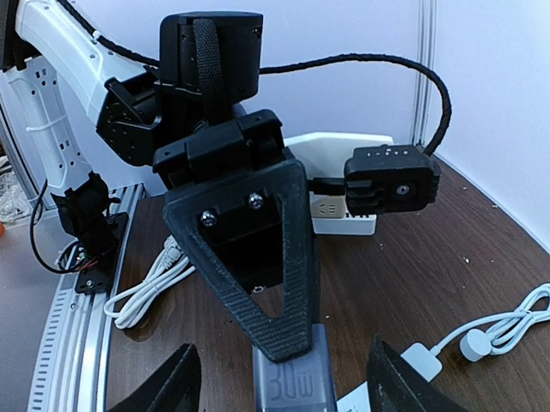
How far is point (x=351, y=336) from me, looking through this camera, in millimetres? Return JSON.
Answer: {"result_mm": 313}
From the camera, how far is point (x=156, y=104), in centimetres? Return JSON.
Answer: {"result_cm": 19.4}
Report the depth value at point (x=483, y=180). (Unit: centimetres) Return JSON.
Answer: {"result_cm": 52.8}
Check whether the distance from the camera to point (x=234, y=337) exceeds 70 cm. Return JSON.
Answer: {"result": false}
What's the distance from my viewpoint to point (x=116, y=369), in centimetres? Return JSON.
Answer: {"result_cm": 28.3}
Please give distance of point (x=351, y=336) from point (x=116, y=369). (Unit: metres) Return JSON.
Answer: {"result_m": 0.294}
